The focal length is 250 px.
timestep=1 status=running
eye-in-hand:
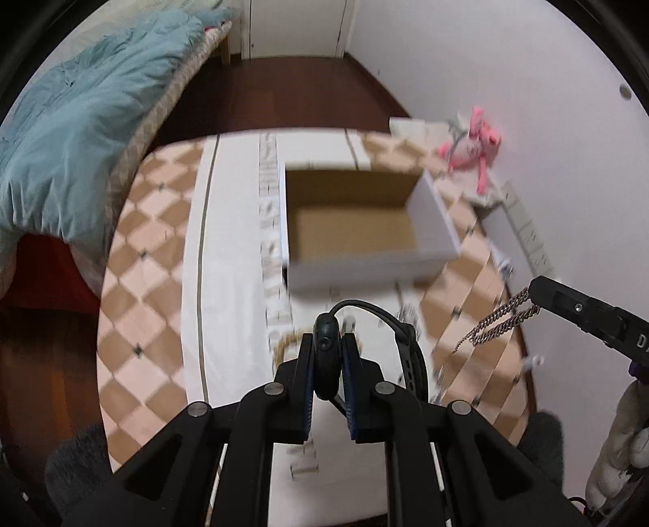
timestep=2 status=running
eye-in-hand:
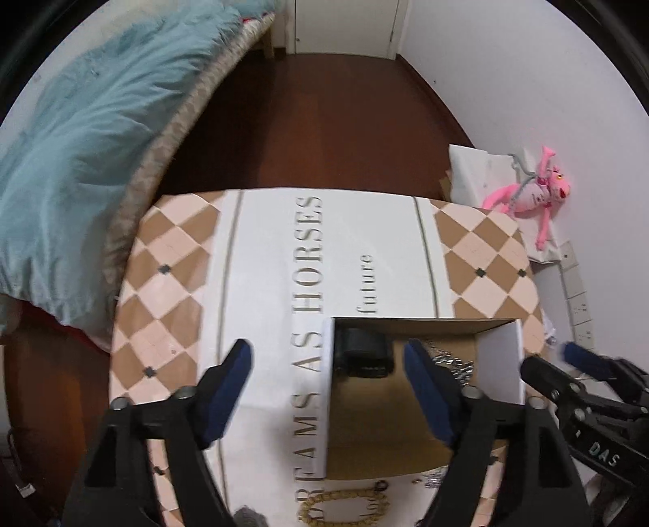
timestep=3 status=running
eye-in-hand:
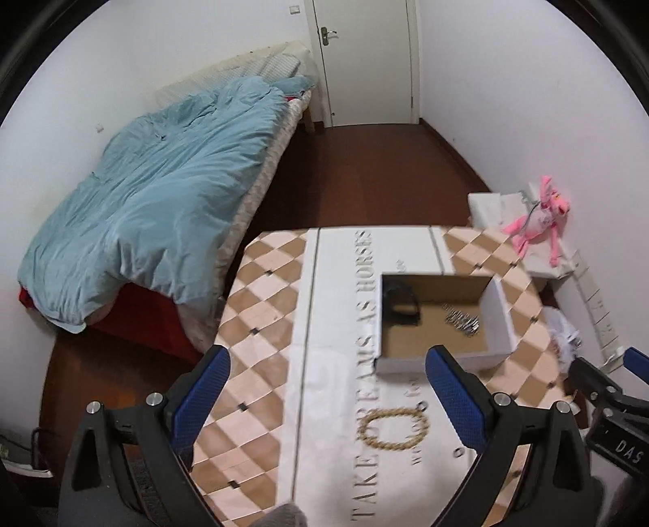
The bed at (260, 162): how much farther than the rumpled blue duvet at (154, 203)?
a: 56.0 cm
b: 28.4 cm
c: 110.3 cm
b: 28.4 cm
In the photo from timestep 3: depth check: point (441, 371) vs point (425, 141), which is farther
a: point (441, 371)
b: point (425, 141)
b: point (425, 141)
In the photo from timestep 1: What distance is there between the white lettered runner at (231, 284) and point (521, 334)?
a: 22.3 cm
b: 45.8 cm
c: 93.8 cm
c: 93.8 cm
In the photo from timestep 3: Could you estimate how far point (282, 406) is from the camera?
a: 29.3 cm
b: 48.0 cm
a: 29.3 cm
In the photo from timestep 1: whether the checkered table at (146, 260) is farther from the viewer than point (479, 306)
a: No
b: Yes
a: No
